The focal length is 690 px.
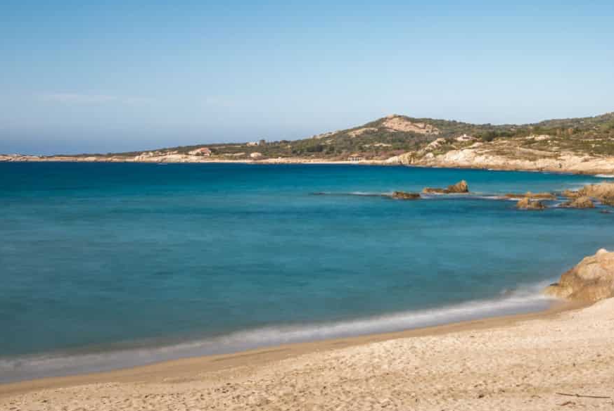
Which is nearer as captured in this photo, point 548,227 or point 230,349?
point 230,349

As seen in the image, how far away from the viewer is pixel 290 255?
33.9 meters

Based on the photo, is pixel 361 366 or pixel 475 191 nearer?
pixel 361 366

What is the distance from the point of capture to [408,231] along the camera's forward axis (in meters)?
42.5

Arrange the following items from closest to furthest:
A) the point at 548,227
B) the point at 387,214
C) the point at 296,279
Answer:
the point at 296,279 < the point at 548,227 < the point at 387,214

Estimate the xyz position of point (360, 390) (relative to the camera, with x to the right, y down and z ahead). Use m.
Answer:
(0.96, 3.09, 11.90)

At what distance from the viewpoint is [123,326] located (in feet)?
67.4

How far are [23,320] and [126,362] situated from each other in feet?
21.3

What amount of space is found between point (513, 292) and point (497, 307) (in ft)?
8.74

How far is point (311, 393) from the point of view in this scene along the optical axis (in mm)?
11962

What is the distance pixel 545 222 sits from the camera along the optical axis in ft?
144

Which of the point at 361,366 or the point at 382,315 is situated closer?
the point at 361,366

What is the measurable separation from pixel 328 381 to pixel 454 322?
689 centimetres

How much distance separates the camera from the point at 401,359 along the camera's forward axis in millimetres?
13885

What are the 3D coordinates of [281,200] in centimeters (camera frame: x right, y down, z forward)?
(-214, -53, 7048)

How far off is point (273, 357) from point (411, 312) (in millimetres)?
6314

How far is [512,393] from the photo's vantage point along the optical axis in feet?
35.6

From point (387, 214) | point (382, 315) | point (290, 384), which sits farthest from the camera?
point (387, 214)

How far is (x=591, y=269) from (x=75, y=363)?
1355cm

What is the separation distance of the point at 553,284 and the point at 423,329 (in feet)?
21.8

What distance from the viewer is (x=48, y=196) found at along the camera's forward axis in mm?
81424

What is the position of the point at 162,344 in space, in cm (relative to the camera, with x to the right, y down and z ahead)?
(-340, 338, 1833)

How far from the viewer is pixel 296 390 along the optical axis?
481 inches
